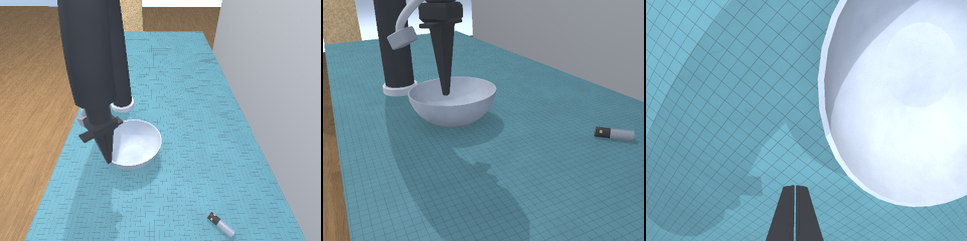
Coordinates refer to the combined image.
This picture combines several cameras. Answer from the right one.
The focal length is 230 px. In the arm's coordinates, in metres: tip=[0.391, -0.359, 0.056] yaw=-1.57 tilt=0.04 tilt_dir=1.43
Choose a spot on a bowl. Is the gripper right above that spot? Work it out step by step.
Bowl: at (930, 85)
Going straight down, the gripper lands at: (800, 111)
Error right in the picture: about 0.107 m
Error up in the picture: about 0.030 m
Picture right, in the arm's axes = (cos(yaw), sin(yaw)) = (cos(-1.57), sin(-1.57)) = (0.001, -1.000)
Picture up, in the arm's axes = (-sin(yaw), cos(yaw)) = (1.000, 0.001)
Move = error right * picture right + error up * picture up = 0.107 * (0.001, -1.000) + 0.030 * (1.000, 0.001) = (0.030, -0.107) m
New position = tip + move = (0.391, -0.359) + (0.030, -0.107) = (0.421, -0.466) m
Length of the move = sqrt(0.030^2 + (-0.107)^2) = 0.111 m
Lined up (within 0.02 m)? 0.111 >= 0.02, so no
